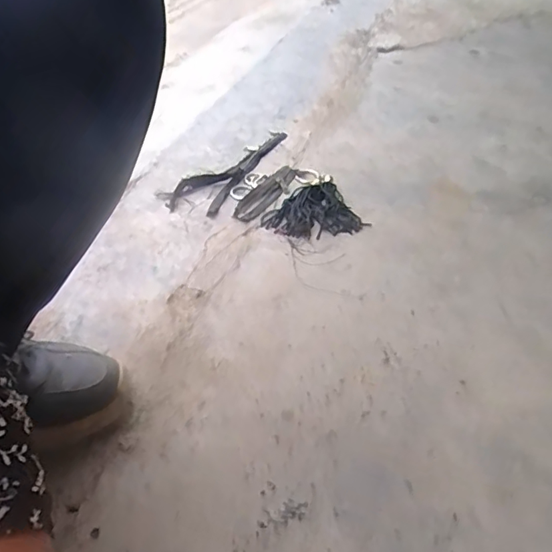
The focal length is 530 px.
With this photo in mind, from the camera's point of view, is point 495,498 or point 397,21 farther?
point 397,21

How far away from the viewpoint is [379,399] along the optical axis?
55.4cm

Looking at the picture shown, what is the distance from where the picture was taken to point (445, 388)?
563 mm

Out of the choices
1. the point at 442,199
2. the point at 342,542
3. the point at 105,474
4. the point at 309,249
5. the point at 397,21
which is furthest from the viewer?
the point at 397,21

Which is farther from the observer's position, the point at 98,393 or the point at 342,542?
the point at 98,393

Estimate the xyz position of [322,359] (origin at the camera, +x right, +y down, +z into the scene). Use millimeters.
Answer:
(54, 96, 610)

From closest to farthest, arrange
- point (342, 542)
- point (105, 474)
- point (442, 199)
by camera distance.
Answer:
point (342, 542) < point (105, 474) < point (442, 199)

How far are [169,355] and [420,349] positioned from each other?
288mm

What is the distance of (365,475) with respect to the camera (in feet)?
1.58

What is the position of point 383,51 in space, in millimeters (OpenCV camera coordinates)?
(300, -622, 1470)

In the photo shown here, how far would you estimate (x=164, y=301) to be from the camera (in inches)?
26.08

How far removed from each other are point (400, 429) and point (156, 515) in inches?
9.62

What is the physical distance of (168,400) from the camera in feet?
1.78

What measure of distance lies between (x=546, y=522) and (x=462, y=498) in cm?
7.0

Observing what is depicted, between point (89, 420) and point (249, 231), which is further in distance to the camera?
point (249, 231)

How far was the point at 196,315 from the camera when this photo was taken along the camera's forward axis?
0.64 m

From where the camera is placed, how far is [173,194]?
84.3 cm

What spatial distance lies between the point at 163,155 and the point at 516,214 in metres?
0.65

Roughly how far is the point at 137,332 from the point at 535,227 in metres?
0.70

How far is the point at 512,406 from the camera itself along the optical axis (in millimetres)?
545

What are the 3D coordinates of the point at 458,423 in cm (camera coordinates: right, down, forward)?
(18.4, 14.8, 53.2)

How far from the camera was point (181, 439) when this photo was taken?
20.18 inches

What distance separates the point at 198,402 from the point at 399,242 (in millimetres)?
412
